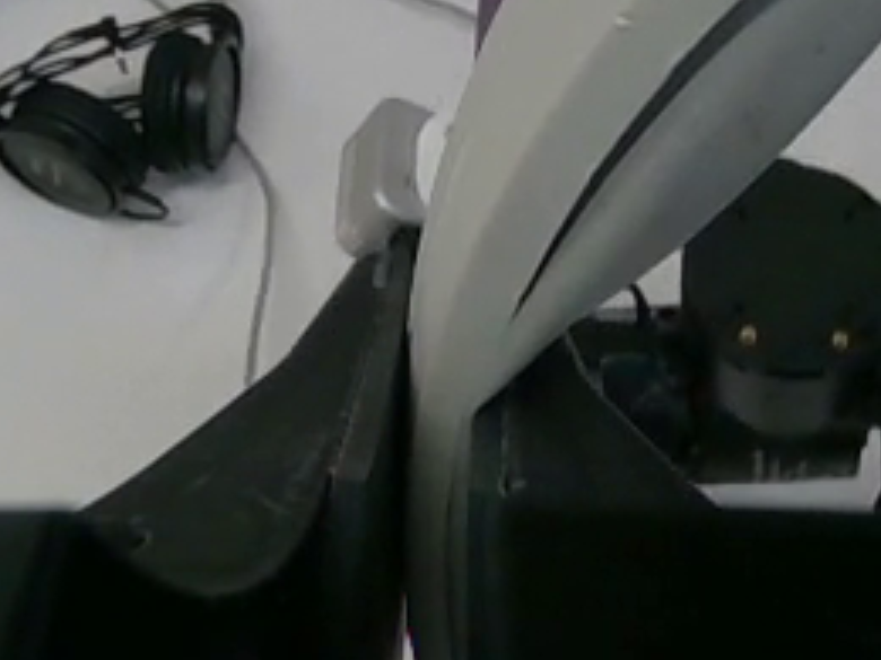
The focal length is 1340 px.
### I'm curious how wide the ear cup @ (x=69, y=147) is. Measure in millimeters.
63 mm

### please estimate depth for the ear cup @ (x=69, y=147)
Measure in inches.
23.5 in

